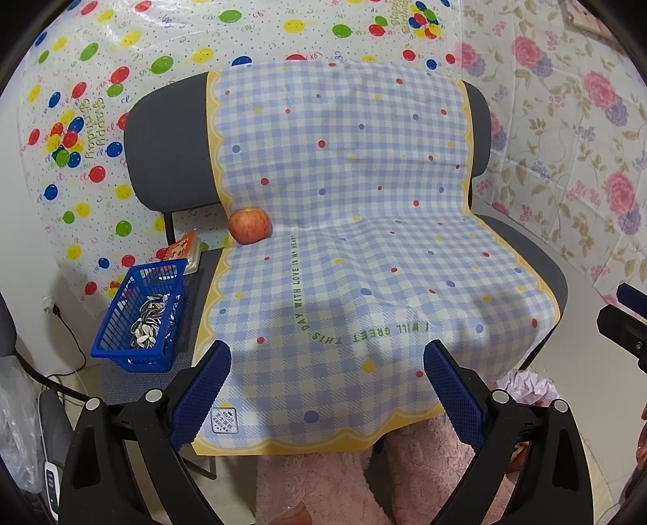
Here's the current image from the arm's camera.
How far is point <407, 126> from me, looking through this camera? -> 17.2in
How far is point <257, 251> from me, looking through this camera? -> 17.2in
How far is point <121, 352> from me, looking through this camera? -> 7.6in
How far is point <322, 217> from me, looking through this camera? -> 20.2in
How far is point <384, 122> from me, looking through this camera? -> 16.8in
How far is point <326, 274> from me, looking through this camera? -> 14.0in
